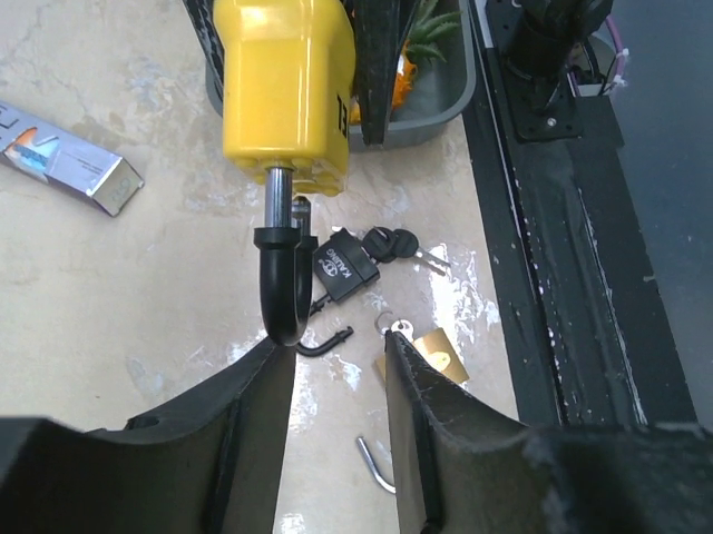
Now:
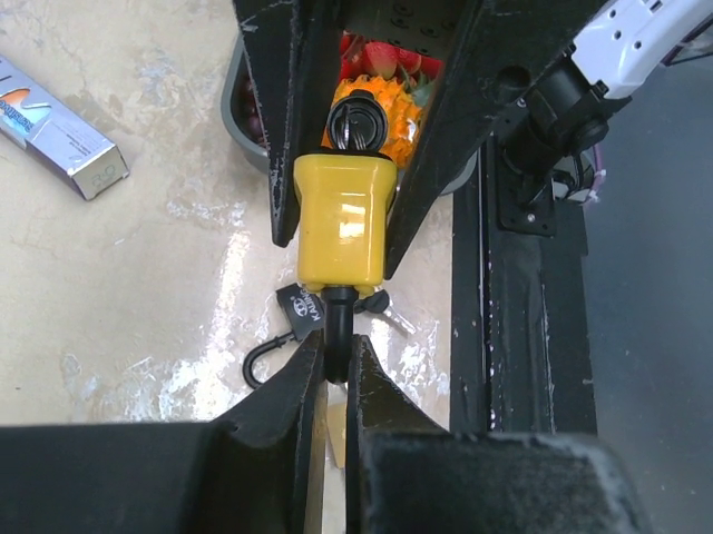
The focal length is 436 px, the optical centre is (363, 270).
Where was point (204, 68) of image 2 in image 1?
[188, 63]
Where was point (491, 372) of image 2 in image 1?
[541, 290]
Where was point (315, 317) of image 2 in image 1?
[346, 274]
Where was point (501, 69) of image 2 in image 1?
moved
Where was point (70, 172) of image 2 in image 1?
[89, 193]
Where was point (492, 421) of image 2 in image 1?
[551, 338]
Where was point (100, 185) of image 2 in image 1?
[121, 199]
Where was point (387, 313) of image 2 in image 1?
[418, 254]
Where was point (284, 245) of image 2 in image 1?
moved
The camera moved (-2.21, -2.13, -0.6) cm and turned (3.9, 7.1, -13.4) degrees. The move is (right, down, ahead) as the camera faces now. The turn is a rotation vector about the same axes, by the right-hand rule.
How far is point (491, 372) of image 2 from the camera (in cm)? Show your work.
In image 1: (541, 290)
Lens distortion: small
With the camera's turn undone = (541, 290) rotated by (-3.9, -7.1, 13.4) degrees = (470, 352)
Parallax in x = 470 - 491 = -21 px
Pixels from centre = 470 - 363 = 107 px
Depth = (focal length × move right - pixels from centre × move ahead) / parallax = (436 × (-2.21) - 107 × (-0.6)) / (-21) = (-963.56 - (-64.2)) / (-21) = -899.36 / (-21) = 42.8 cm
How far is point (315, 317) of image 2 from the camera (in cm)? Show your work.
In image 1: (346, 274)
Lens distortion: small
With the camera's turn undone = (346, 274) rotated by (-3.9, -7.1, 13.4) degrees = (288, 293)
Parallax in x = 288 - 315 = -27 px
Pixels from centre = 288 - 363 = -75 px
Depth = (focal length × move right - pixels from centre × move ahead) / parallax = (436 × (-2.21) - (-75) × (-0.6)) / (-27) = (-963.56 - 45) / (-27) = -1008.56 / (-27) = 37.4 cm
